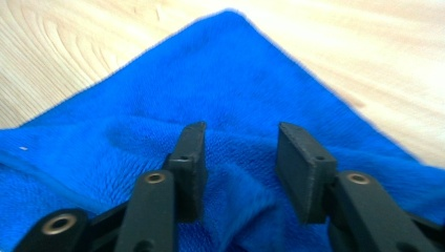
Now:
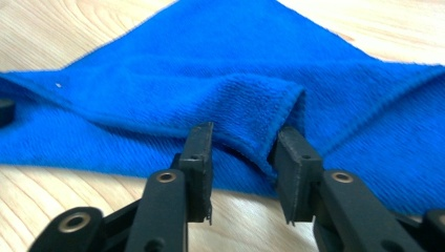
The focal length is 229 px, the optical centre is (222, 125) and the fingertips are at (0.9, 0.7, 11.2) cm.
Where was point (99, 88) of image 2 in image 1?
[69, 152]
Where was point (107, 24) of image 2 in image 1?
[90, 62]
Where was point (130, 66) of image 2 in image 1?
[107, 126]
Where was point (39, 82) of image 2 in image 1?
[2, 146]
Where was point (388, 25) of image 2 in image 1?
[404, 89]
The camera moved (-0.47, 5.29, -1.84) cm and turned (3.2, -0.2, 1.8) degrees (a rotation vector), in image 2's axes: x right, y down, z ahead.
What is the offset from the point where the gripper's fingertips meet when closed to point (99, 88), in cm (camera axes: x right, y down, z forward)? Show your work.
Same point in image 1: (69, 152)
Lens distortion: small
Corrected for the turn = (69, 152) rotated by (-3.2, 0.2, -1.8) degrees = (70, 170)
Disparity in y = 170 − 88 = 82 px
Pixels from centre = 170 − 125 = 45 px
Depth = (focal length × move down − pixels from centre × move ahead) / disparity = (229 × 5.29 − 45 × (-1.84)) / 82 = (1211.41 − (-82.8)) / 82 = 1294.21 / 82 = 15.8 cm
Right of the camera = (x − centre x) × depth / focal length = (99 − 222) × 15.8 / 229 = -8.5 cm
Down from the camera = (y − centre y) × depth / focal length = (88 − 125) × 15.8 / 229 = -2.6 cm
From the fingertips = (right, down, depth) − fingertips = (-8.5, -2.6, 15.8) − (0.9, 0.7, 11.2) = (-9.4, -3.3, 4.6) cm
Would closing now pinch that exact spot? no
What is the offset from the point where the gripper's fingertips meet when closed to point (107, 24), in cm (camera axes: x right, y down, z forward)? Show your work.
Same point in image 1: (90, 62)
Lens distortion: small
Corrected for the turn = (90, 62) rotated by (-3.2, 0.2, -1.8) degrees = (91, 80)
Disparity in y = 80 − 24 = 56 px
Pixels from centre = 80 − 125 = -45 px
Depth = (focal length × move down − pixels from centre × move ahead) / disparity = (229 × 5.29 − (-45) × (-1.84)) / 56 = (1211.41 − 82.8) / 56 = 1128.61 / 56 = 20.2 cm
Right of the camera = (x − centre x) × depth / focal length = (107 − 222) × 20.2 / 229 = -10.1 cm
Down from the camera = (y − centre y) × depth / focal length = (24 − 125) × 20.2 / 229 = -8.9 cm
From the fingertips = (right, down, depth) − fingertips = (-10.1, -8.9, 20.2) − (0.9, 0.7, 11.2) = (-11.0, -9.6, 9.0) cm
Would closing now pinch that exact spot? no
